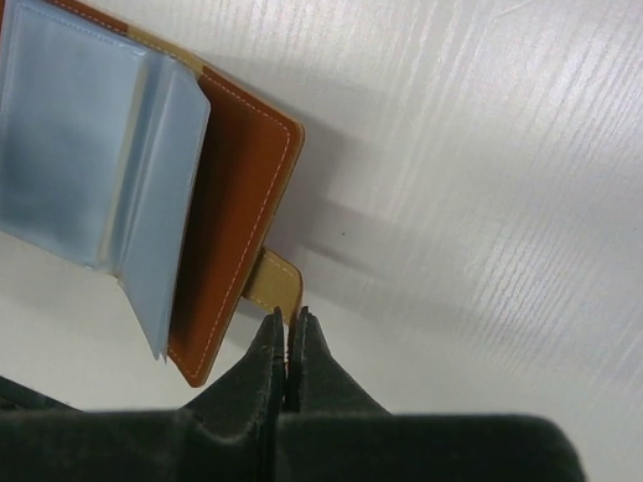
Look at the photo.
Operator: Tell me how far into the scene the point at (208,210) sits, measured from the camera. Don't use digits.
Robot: Seventeen centimetres.
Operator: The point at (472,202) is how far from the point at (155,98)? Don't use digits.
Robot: Thirteen centimetres.
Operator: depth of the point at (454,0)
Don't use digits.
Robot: Seventeen centimetres.
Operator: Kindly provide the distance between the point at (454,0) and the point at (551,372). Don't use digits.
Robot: Fifteen centimetres.
